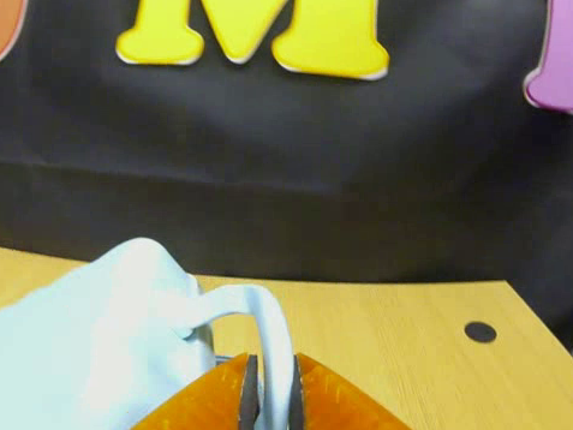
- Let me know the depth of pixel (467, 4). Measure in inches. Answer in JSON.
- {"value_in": 15.2}
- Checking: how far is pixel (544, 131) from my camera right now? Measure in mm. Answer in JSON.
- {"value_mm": 467}
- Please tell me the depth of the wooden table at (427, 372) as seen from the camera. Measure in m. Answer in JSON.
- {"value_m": 0.414}
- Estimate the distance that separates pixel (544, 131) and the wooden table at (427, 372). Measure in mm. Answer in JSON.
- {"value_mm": 423}
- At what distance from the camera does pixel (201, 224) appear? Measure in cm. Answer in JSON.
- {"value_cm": 50.7}
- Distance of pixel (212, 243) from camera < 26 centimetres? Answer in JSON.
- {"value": false}
